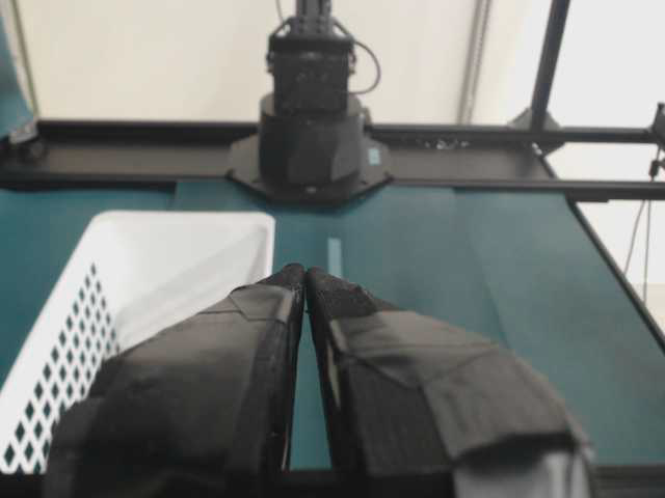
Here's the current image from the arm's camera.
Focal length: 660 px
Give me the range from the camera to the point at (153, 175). ~81 centimetres
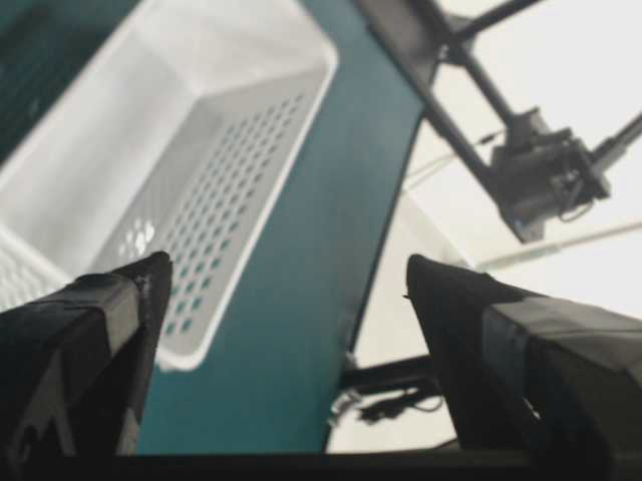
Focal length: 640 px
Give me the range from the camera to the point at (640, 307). ~182 centimetres
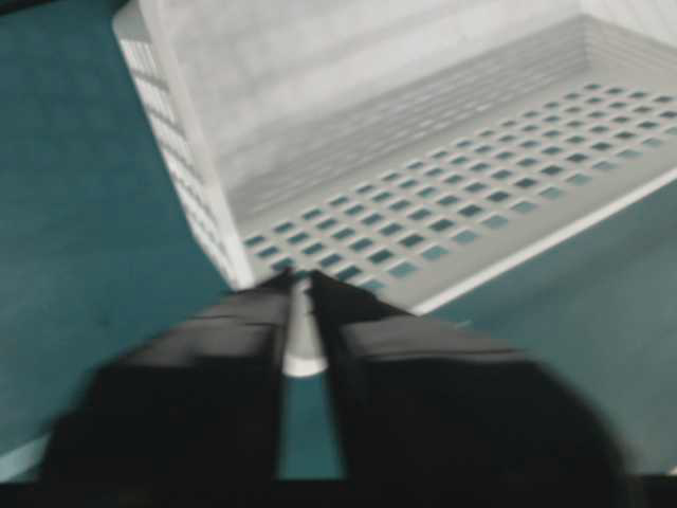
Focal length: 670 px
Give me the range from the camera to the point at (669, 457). ~55 centimetres
